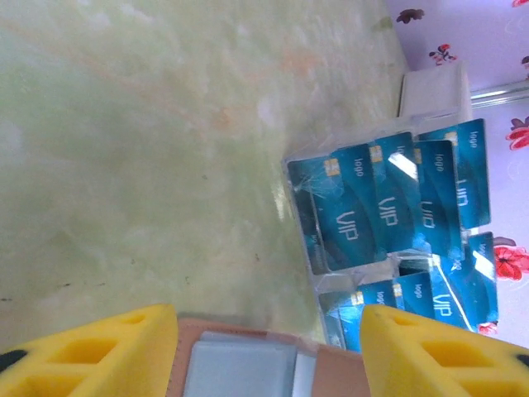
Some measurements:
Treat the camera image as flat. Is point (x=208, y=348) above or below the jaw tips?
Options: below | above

below

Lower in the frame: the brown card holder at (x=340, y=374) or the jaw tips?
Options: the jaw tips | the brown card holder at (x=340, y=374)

the brown card holder at (x=340, y=374)

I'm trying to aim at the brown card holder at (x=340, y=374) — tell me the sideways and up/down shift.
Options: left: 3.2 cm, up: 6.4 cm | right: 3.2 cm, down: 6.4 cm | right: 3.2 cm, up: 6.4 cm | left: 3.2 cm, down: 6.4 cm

right: 3.2 cm, down: 6.4 cm

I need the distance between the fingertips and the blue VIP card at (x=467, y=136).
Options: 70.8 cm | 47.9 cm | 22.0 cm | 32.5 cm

22.0 cm

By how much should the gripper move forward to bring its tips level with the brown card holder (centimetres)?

1.8 cm

